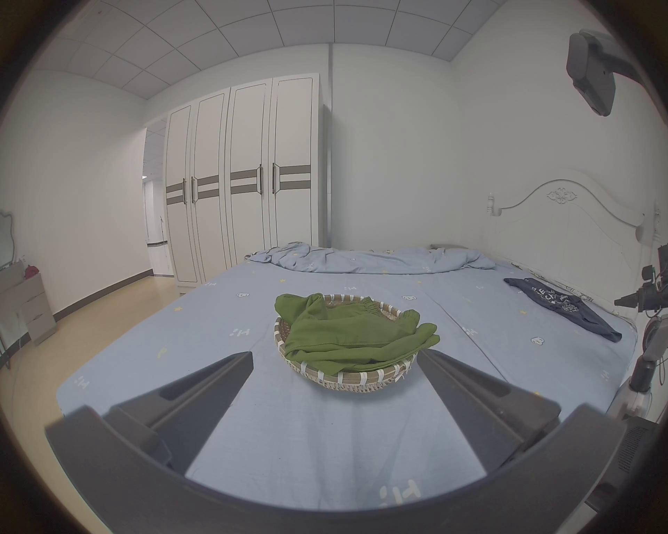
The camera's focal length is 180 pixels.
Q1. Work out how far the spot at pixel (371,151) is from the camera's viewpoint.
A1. 1.64 m

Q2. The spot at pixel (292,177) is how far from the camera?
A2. 1.28 m

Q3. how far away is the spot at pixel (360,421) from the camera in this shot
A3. 0.21 m

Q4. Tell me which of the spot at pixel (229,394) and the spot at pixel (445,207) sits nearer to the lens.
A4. The spot at pixel (229,394)

